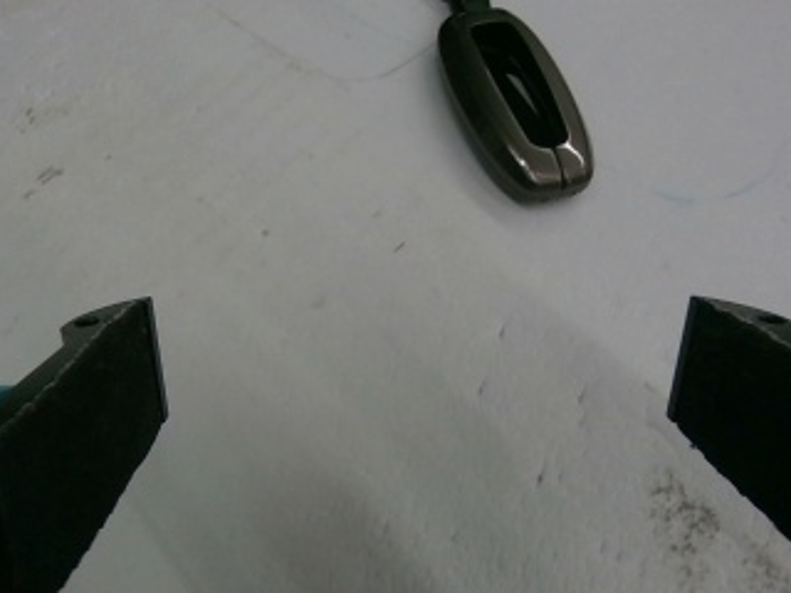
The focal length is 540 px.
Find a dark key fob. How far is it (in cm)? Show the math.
Location: (512, 100)
Opposite edges: (462, 122), (559, 74)
Size in the image = √((559 − 462)² + (122 − 74)²) = 108 px
Physical size ≈ 3.7 cm
Distance from the camera = focal length × physical size / size in the image = 540 × 3.7 / 108 = 18.5 cm
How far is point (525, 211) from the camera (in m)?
0.181
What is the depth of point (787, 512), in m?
0.073
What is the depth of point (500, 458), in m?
0.144
